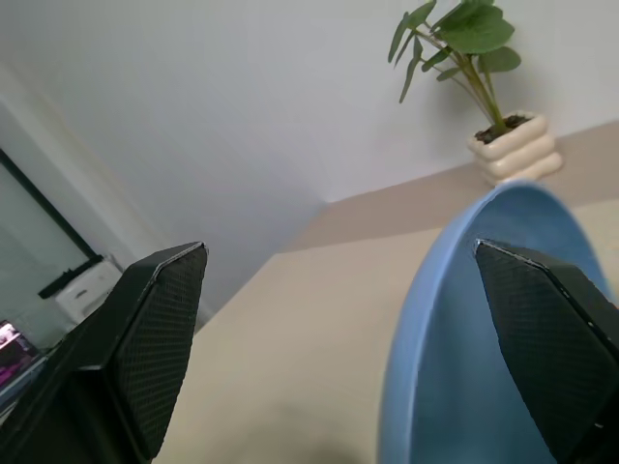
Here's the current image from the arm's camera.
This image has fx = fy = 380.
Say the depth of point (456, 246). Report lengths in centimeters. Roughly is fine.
10 cm.
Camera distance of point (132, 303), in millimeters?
65 mm.
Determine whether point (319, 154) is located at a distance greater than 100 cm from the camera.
No.
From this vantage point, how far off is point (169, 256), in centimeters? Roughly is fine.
8 cm.
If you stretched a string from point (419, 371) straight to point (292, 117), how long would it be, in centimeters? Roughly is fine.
78 cm.
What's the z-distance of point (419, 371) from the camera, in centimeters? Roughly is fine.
9 cm.
